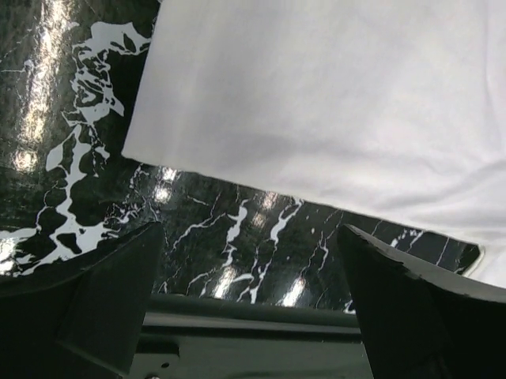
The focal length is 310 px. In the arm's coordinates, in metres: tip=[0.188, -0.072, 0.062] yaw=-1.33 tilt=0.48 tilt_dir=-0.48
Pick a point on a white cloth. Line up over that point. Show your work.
White cloth: at (362, 106)
Where the gripper would land: (223, 182)
Offset right in the picture ≈ 0.092 m
Offset up in the picture ≈ 0.042 m
Picture right, in the arm's axes = (cos(yaw), sin(yaw)) = (cos(-1.33), sin(-1.33)) = (0.238, -0.971)
Picture up, in the arm's axes = (-sin(yaw), cos(yaw)) = (0.971, 0.238)
Move = offset right × picture right + offset up × picture up = 0.092 × (0.238, -0.971) + 0.042 × (0.971, 0.238) = (0.063, -0.079) m
New position = tip + move = (0.188, -0.072) + (0.063, -0.079) = (0.251, -0.151) m
Length of the move = √(0.063² + (-0.079)²) = 0.101 m
Already lined up (within 0.02 m)? 0.101 ≥ 0.02, so no
